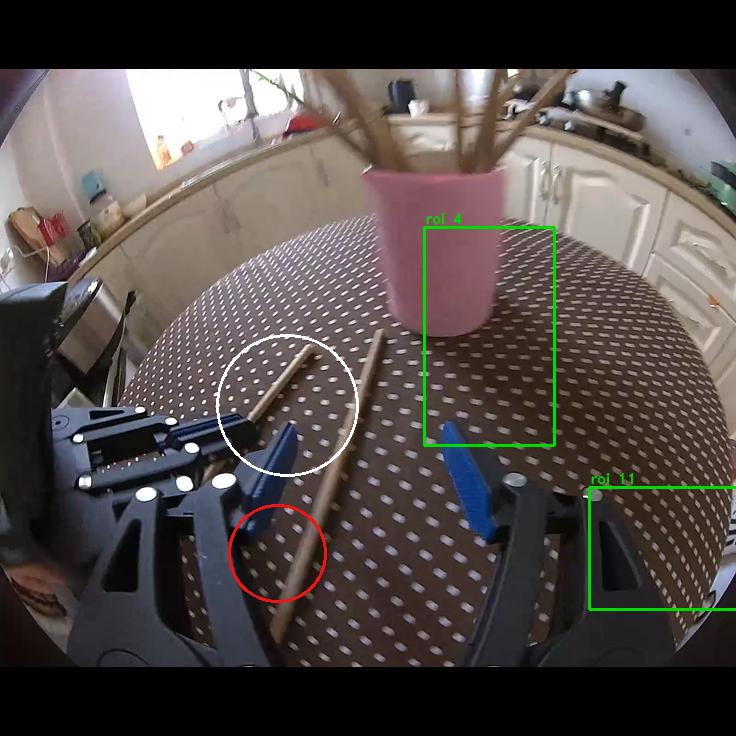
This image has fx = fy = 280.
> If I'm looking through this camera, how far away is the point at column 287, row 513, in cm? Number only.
12.8
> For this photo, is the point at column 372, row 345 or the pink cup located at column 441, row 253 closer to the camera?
pink cup located at column 441, row 253
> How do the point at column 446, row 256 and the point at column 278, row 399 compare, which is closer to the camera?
point at column 446, row 256
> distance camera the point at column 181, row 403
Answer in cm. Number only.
19.0
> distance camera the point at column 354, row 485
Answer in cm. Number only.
13.4
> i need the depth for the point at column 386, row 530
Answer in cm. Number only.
11.6
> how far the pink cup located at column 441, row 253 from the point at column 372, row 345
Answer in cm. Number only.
8.0
